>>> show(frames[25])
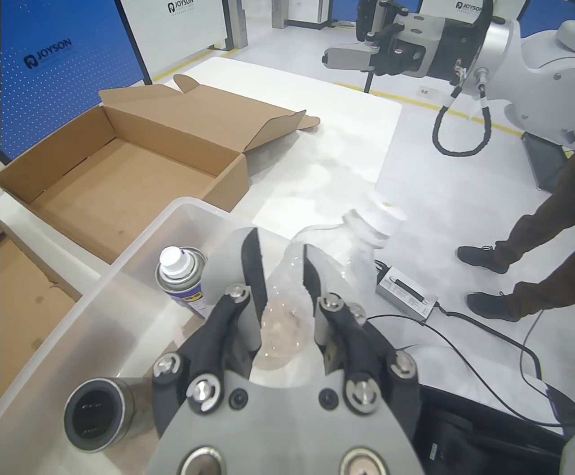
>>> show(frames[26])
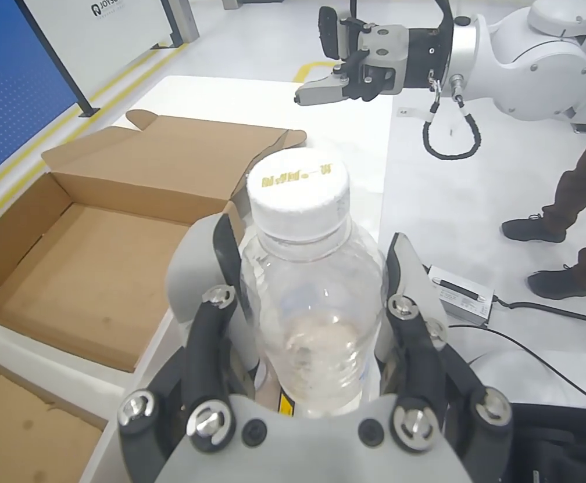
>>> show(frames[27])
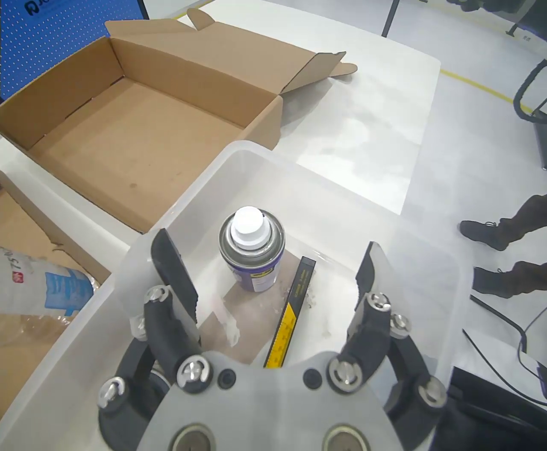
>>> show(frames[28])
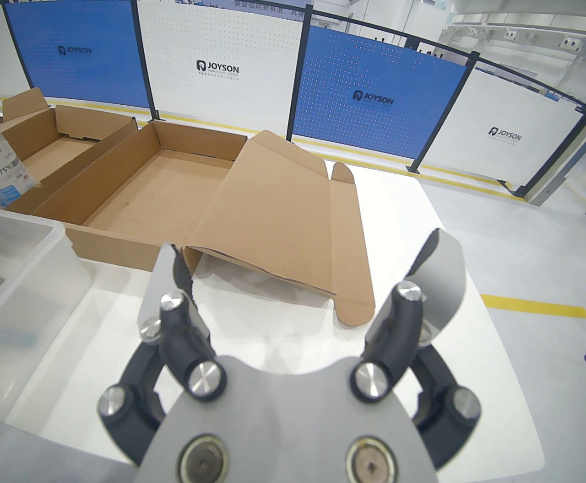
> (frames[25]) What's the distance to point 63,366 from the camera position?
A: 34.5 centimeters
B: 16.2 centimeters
B
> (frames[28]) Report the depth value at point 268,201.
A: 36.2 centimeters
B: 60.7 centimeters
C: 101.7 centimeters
A
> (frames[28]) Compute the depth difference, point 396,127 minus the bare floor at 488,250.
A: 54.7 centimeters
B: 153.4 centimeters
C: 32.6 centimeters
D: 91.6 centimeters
A
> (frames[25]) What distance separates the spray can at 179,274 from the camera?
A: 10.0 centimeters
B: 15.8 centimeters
B
